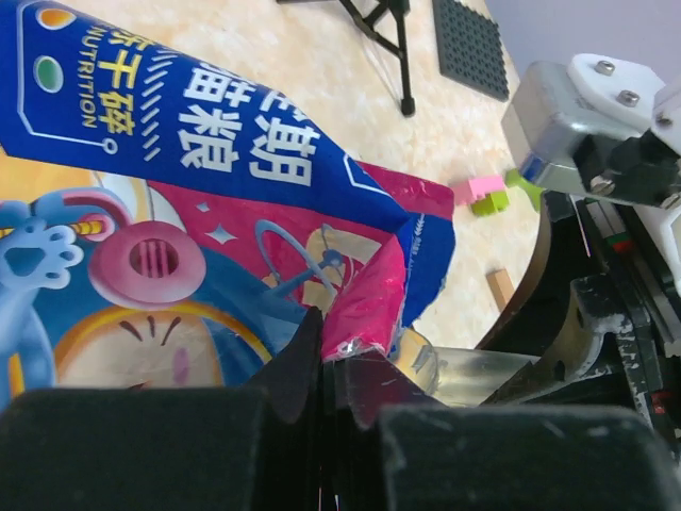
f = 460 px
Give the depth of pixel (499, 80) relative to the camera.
The camera's distance to pixel (499, 80) comes out to 66.4 centimetres.

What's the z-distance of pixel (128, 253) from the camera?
Seen from the camera, pixel (128, 253) lies at a depth of 16.7 centimetres.

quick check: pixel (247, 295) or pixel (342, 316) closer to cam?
In this photo, of pixel (247, 295) and pixel (342, 316), the one closer to the camera is pixel (342, 316).

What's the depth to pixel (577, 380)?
From the viewpoint of this photo, pixel (577, 380) is 17.9 centimetres away.

